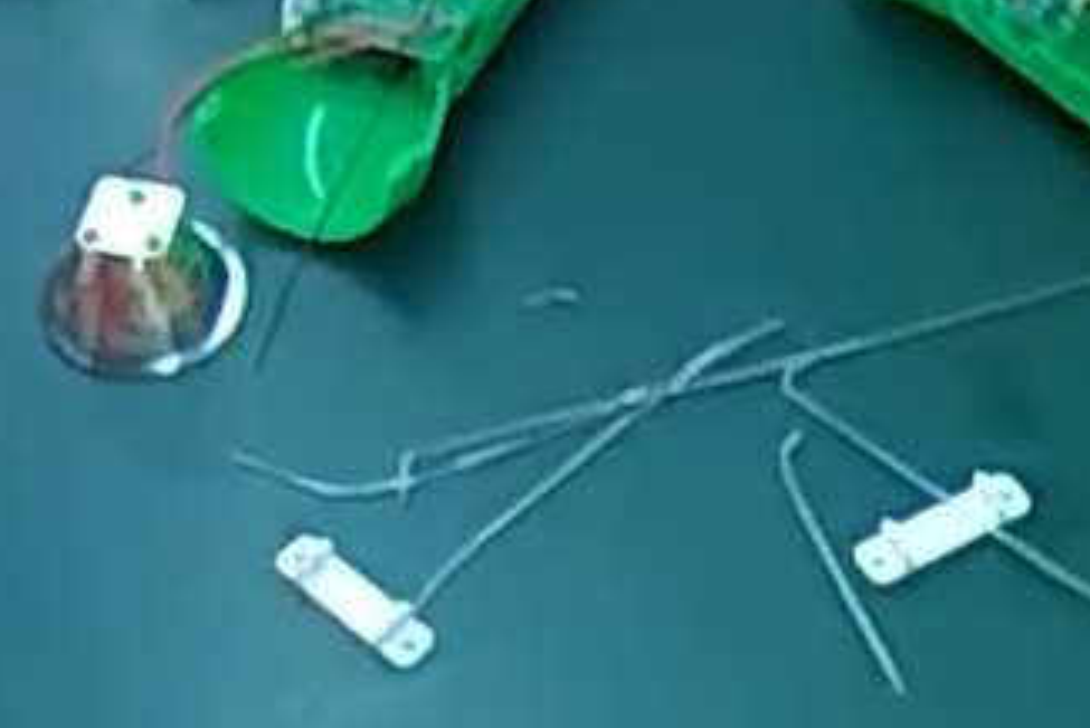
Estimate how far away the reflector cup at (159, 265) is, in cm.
53.5
